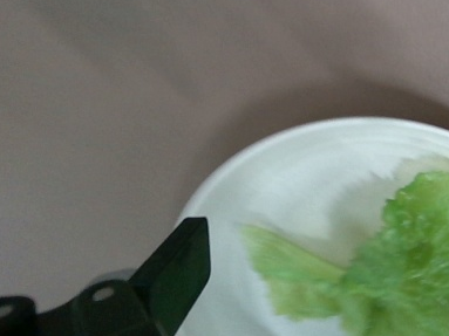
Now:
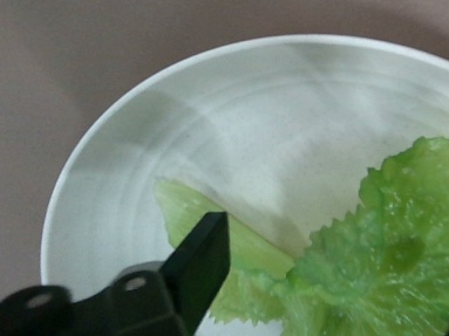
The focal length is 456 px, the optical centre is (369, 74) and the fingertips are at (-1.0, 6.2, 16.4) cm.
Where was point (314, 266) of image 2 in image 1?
[358, 271]
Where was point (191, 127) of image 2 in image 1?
[259, 186]
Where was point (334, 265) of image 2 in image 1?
[371, 269]
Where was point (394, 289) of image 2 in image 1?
[416, 281]
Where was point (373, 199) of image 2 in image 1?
[392, 220]
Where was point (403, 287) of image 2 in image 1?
[422, 279]
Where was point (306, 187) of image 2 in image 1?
[344, 217]
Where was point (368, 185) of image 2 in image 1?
[387, 211]
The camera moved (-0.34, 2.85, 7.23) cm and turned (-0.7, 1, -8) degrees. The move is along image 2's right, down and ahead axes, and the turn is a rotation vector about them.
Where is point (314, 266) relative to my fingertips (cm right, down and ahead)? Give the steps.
Match in image 1: (358, 271)
Lens distortion: small
With the camera's turn undone = (358, 271) rotated by (0.7, -1, 8) degrees = (323, 261)
Shift in x = 323 - 314 = 9 px, too small to triangulate
Depth ≈ 17.7 cm
Right of the camera = (x - centre x) × depth / focal length = (314 - 369) × 17.7 / 456 = -2.1 cm
Down from the camera = (y - centre y) × depth / focal length = (266 - 74) × 17.7 / 456 = 7.5 cm
From the fingertips = (right, down, depth) - fingertips = (-2.1, 7.5, 17.7) - (-1.0, 6.2, 16.4) = (-1.1, 1.3, 1.3) cm
Between the fingers? maybe
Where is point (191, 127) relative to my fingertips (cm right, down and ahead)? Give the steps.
Match in image 1: (259, 186)
Lens distortion: small
With the camera's turn undone = (259, 186) rotated by (0.7, -1, 8) degrees = (237, 164)
Shift in x = 237 - 191 = 46 px
Pixels from centre = 237 - 369 = -132 px
Depth = (focal length × move right - pixels from centre × move ahead) / shift = (456 × (-0.34) - (-132) × 7.23) / 46 = (-155.04 - (-954.36)) / 46 = 799.32 / 46 = 17.4 cm
Right of the camera = (x - centre x) × depth / focal length = (191 - 369) × 17.4 / 456 = -6.8 cm
Down from the camera = (y - centre y) × depth / focal length = (127 - 74) × 17.4 / 456 = 2.0 cm
From the fingertips = (right, down, depth) - fingertips = (-6.8, 2.0, 17.4) - (-1.0, 6.2, 16.4) = (-5.8, -4.2, 1.0) cm
Between the fingers? no
